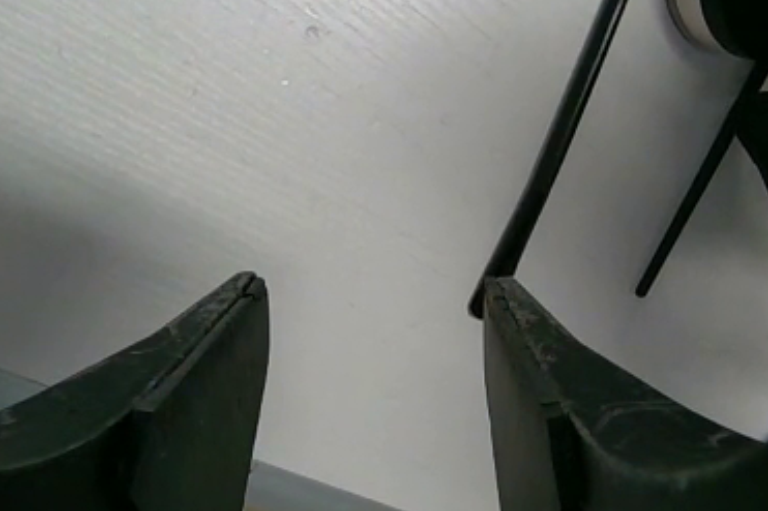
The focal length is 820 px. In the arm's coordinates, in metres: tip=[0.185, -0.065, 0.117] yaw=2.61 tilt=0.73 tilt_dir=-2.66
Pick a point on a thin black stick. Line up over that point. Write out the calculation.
Thin black stick: at (576, 104)
Where the gripper would land: (232, 165)
Error right in the picture ≈ 0.120 m
Error up in the picture ≈ 0.010 m
Picture right, in the arm's axes = (cos(yaw), sin(yaw)) = (cos(2.61), sin(2.61)) = (-0.862, 0.507)
Picture up, in the arm's axes = (-sin(yaw), cos(yaw)) = (-0.507, -0.862)
Move = error right × picture right + error up × picture up = 0.120 × (-0.862, 0.507) + 0.010 × (-0.507, -0.862) = (-0.109, 0.052) m
New position = tip + move = (0.185, -0.065) + (-0.109, 0.052) = (0.076, -0.013) m
Distance to move = √((-0.109)² + 0.052²) = 0.121 m
Lined up to begin with (within 0.02 m)? 0.121 ≥ 0.02, so no
